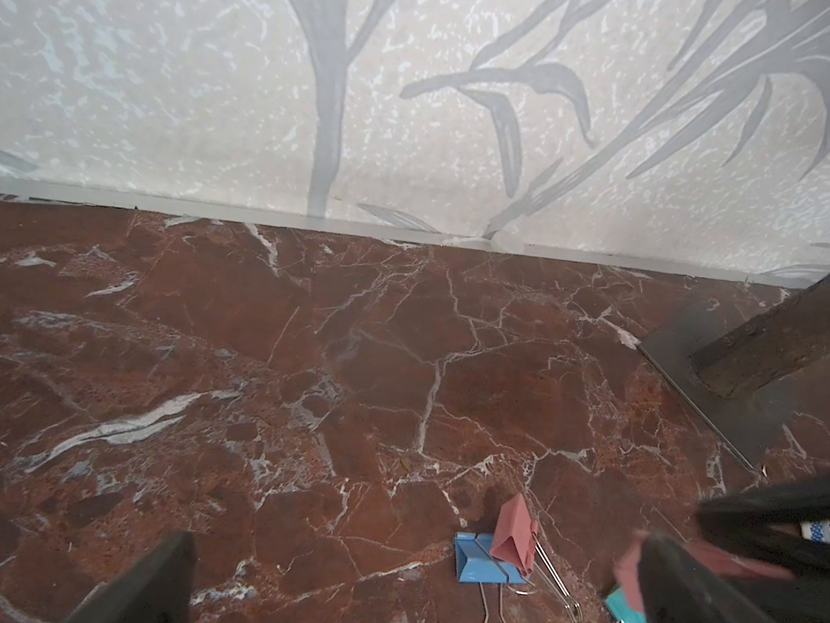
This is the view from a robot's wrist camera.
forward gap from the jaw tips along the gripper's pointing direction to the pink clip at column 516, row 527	14.1 cm
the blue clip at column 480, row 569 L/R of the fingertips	right
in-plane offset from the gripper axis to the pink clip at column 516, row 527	right 6.8 cm, then down 16.8 cm
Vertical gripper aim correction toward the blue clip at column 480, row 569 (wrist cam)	down
